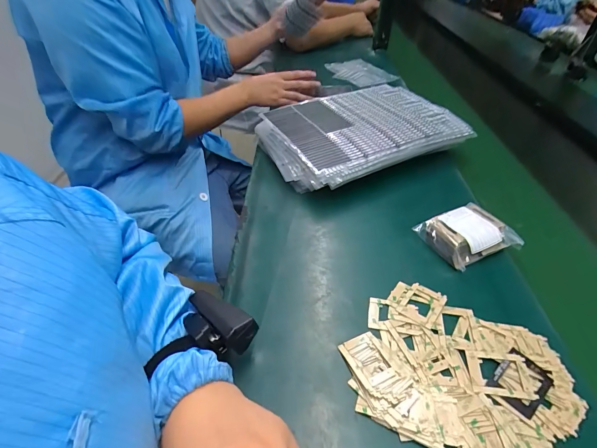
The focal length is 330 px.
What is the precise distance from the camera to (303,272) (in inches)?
15.93

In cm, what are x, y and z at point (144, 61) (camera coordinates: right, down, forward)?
(-28.9, -30.4, 61.8)

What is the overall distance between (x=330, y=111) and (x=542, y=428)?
53.0cm

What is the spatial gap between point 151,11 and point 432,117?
61.3cm

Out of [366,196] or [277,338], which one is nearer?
[277,338]

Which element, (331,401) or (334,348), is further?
(334,348)

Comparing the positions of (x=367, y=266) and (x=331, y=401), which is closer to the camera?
(x=331, y=401)

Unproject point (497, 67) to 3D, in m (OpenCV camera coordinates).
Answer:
(0.880, -0.691, 1.459)

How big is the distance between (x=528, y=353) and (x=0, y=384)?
0.403m

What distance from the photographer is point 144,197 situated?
0.729 metres

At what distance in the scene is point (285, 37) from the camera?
841 millimetres

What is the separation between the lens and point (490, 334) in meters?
0.338

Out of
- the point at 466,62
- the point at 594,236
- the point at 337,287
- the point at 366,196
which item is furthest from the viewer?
the point at 466,62

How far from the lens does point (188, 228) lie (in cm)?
72.2

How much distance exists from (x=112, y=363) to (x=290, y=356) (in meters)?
0.170

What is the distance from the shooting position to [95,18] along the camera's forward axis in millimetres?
529

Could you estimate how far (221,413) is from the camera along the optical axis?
24.1 centimetres

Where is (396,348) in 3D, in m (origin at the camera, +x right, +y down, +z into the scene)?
(0.098, 0.124, 0.329)

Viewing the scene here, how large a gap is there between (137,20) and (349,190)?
51.2 cm

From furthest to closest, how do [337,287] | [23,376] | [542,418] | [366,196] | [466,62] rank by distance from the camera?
[466,62], [366,196], [337,287], [542,418], [23,376]

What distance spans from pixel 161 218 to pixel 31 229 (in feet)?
1.814

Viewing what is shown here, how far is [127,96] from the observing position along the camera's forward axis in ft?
2.014

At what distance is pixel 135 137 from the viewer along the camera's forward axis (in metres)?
0.661
